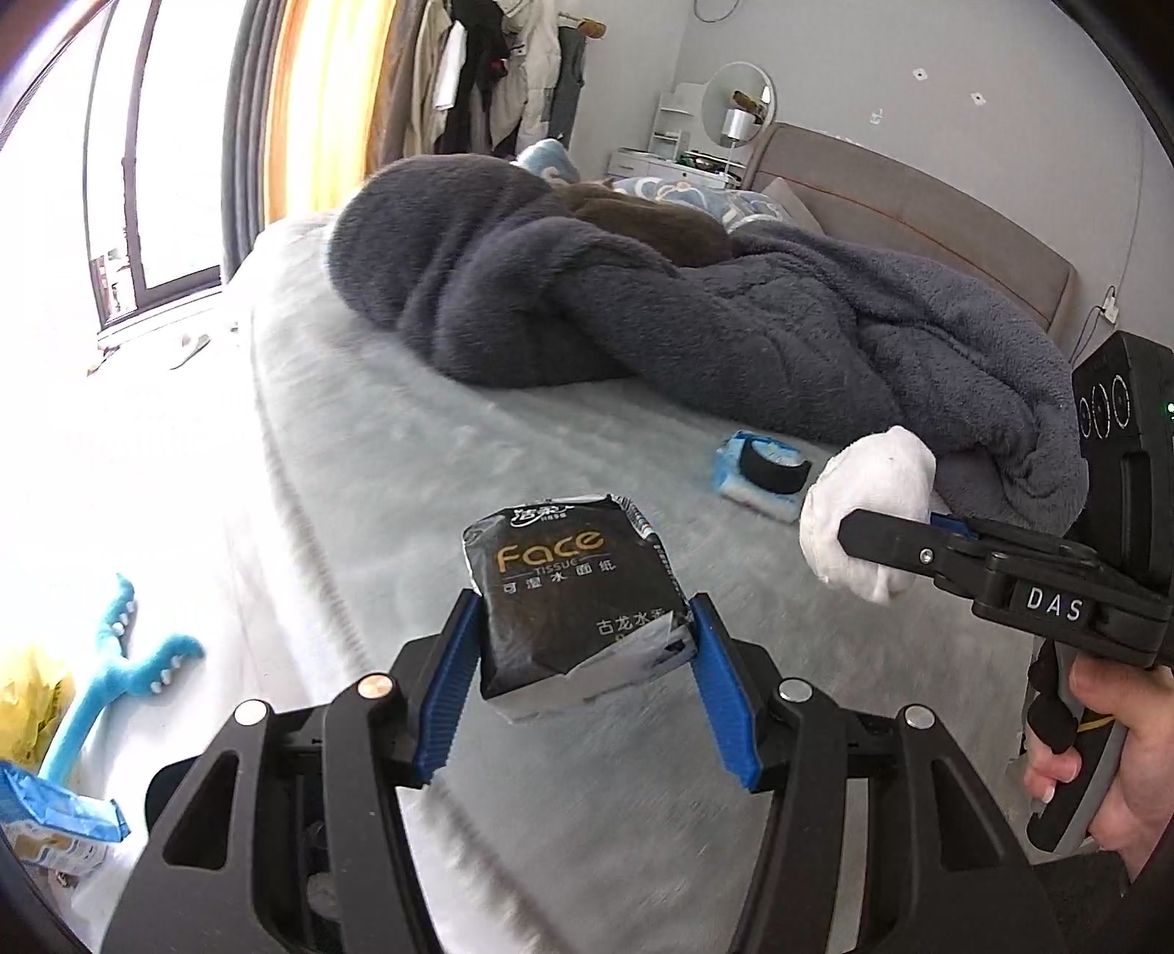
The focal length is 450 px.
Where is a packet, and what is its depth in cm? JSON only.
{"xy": [585, 604], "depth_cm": 10.5}
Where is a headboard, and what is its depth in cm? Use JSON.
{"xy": [870, 200], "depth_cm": 127.5}
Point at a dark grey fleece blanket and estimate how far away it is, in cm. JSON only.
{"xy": [808, 336], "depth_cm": 35.8}
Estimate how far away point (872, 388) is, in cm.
35.4
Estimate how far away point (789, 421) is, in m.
0.36
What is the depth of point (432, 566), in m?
0.19
